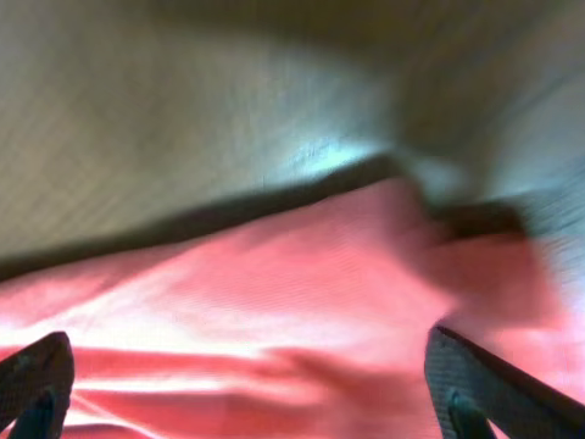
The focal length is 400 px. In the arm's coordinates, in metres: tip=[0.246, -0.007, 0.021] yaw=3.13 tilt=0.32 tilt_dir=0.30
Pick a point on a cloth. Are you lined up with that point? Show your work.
Cloth: at (248, 329)
Where the gripper would land: (278, 282)
Error right in the image: about -0.010 m
Error up in the image: about -0.024 m
Image right, in the arm's axes = (cos(yaw), sin(yaw)) = (cos(3.13), sin(3.13)) = (-1.000, 0.012)
Image up, in the arm's axes = (-sin(yaw), cos(yaw)) = (-0.012, -1.000)
Move = error right * image right + error up * image up = -0.010 * (-1.000, 0.012) + (-0.024) * (-0.012, -1.000) = (0.010, 0.024) m
Goal = tip + move = (0.246, -0.007) + (0.010, 0.024) = (0.256, 0.017) m
Length of the move = sqrt(0.010^2 + 0.024^2) = 0.026 m
Lined up (within 0.02 m)? 0.026 >= 0.02, so no
